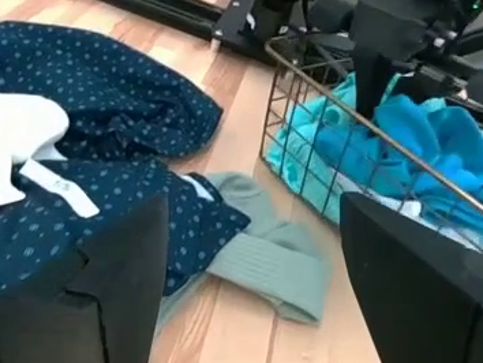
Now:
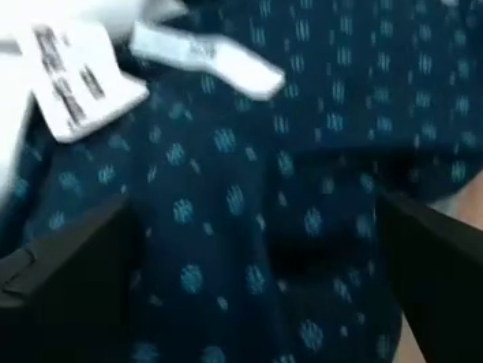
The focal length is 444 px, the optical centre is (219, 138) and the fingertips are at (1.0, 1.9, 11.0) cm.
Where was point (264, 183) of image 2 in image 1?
[68, 245]
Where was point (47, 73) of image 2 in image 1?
out of view
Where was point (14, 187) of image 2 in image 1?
out of view
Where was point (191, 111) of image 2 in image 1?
[47, 211]
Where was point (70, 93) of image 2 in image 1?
out of view
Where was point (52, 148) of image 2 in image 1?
out of view
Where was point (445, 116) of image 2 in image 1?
[172, 252]
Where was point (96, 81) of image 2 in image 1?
out of view
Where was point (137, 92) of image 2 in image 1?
[18, 196]
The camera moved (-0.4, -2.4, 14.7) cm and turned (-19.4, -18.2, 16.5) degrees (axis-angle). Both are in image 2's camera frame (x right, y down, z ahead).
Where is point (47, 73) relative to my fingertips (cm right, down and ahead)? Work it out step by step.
Same point in image 1: out of view, so can't triangulate
Depth by eye ~ 15.3 cm
Right of the camera = (x - centre x) * depth / focal length = (47 - 219) * 15.3 / 444 = -5.9 cm
Down from the camera = (y - centre y) * depth / focal length = (73 - 138) * 15.3 / 444 = -2.2 cm
From the fingertips = (right, down, depth) - fingertips = (-5.9, -2.2, 15.3) - (1.0, 1.9, 11.0) = (-6.9, -4.1, 4.3) cm
Between the fingers? no
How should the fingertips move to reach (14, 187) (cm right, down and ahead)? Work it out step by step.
Same point in image 1: out of view, so can't triangulate
Depth by eye ~ 13.7 cm
Right of the camera = (x - centre x) * depth / focal length = (14 - 219) * 13.7 / 444 = -6.3 cm
Down from the camera = (y - centre y) * depth / focal length = (187 - 138) * 13.7 / 444 = 1.5 cm
From the fingertips = (right, down, depth) - fingertips = (-6.3, 1.5, 13.7) - (1.0, 1.9, 11.0) = (-7.3, -0.4, 2.7) cm
Between the fingers? no
